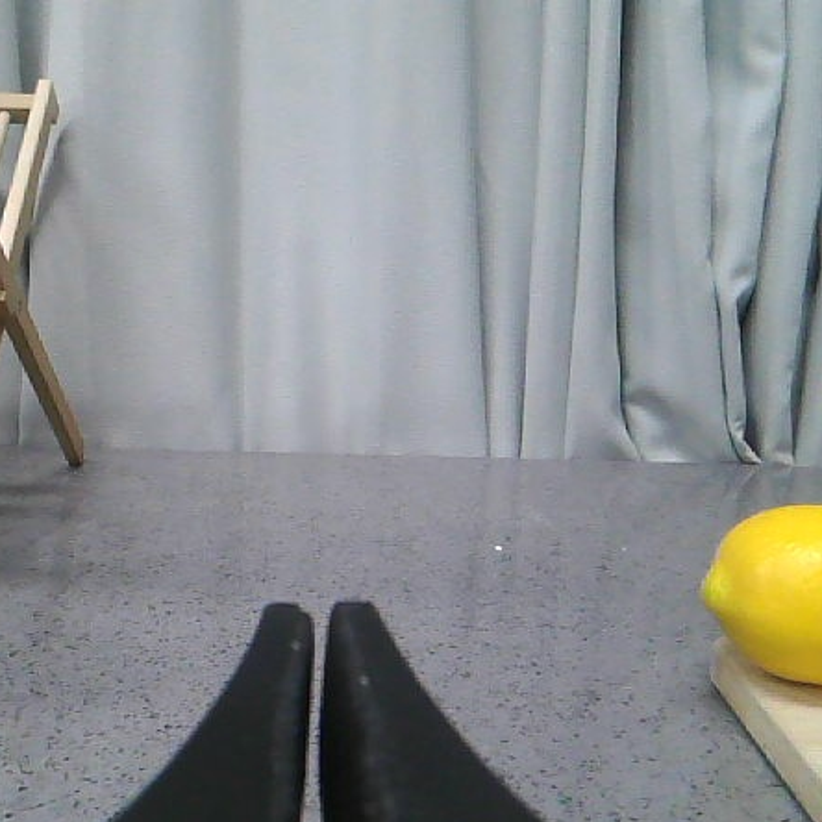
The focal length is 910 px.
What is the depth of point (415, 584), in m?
0.477
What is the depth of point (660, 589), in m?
0.473
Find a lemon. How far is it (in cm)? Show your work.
Pixel: (808, 584)
Opposite edges: (807, 506), (807, 682)
Size in pixels = 682 − 506 = 176 px
Real size ≈ 6.2 cm
Distance from the camera = focal length × real size ÷ size in pixels = 910 × 6.2 ÷ 176 = 32.1 cm
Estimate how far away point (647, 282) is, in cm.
68.9
